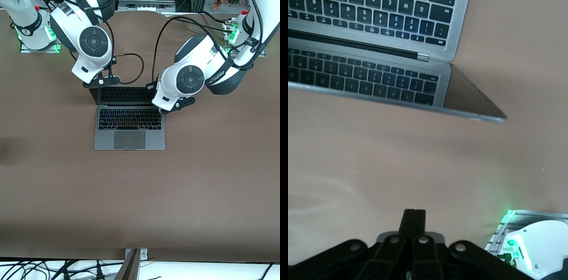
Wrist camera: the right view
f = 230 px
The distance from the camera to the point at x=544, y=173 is 443 mm.
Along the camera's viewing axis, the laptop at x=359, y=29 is 275 mm out.
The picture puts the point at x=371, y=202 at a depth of 461 mm.
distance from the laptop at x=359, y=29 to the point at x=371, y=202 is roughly 323 mm
